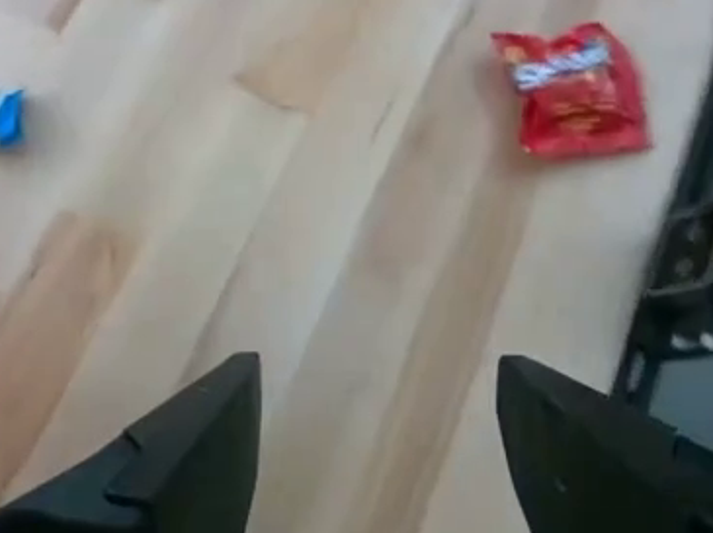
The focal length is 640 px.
- the red candy pack located at x=577, y=79 vert. offset from the tool axis, wrist cam: Up by 3.8cm.
- the red candy pack located at x=577, y=79 depth along approach from the fingertips: 23.3cm.
- the red candy pack located at x=577, y=79 side-to-side offset from the gripper axis: Right by 11.6cm.
